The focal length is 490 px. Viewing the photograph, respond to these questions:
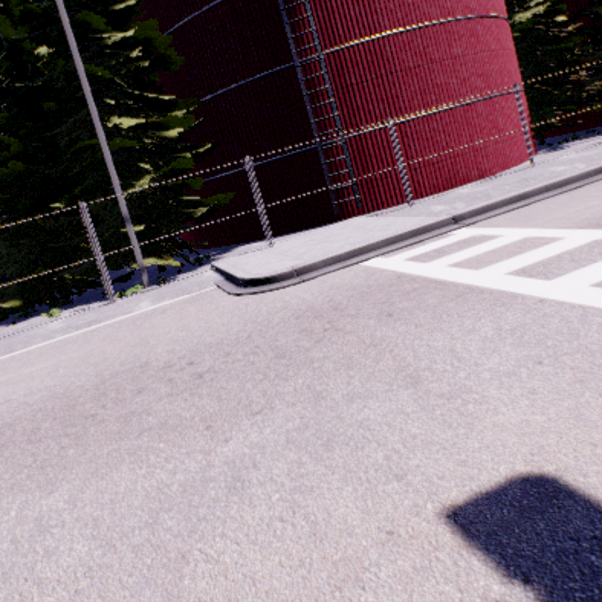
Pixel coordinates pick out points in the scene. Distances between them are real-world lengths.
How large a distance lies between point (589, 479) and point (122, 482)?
12.4ft

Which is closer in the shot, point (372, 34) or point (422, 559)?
point (422, 559)

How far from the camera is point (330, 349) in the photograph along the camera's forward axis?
6721 millimetres

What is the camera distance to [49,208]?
1647cm

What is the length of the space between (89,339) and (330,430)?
26.0 ft

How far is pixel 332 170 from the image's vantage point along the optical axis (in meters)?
18.0

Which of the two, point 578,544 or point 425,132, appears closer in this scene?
point 578,544

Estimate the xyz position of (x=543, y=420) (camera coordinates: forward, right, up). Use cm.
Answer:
(422, 184, -89)

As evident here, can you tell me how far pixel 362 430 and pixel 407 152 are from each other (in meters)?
15.3

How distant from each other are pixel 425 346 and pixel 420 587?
334 cm

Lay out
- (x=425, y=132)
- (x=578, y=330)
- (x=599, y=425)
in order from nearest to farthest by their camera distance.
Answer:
(x=599, y=425) → (x=578, y=330) → (x=425, y=132)

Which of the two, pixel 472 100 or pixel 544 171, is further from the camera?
pixel 472 100

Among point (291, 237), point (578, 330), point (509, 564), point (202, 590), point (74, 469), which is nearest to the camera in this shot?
point (509, 564)

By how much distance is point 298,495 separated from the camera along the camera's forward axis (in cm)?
400

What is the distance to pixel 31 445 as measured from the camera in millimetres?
6065

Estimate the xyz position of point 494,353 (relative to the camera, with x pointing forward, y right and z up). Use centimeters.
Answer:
(549, 196, -50)

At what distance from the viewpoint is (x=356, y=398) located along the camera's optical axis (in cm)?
527

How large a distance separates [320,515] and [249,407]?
206 centimetres

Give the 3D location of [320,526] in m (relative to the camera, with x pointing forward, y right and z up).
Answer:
(3.64, 0.10, -1.52)

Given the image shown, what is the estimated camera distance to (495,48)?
19.6 meters

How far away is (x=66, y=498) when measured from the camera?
4699 mm

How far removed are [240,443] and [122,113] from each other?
47.5 ft

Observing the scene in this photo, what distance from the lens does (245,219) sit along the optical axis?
19.7 m
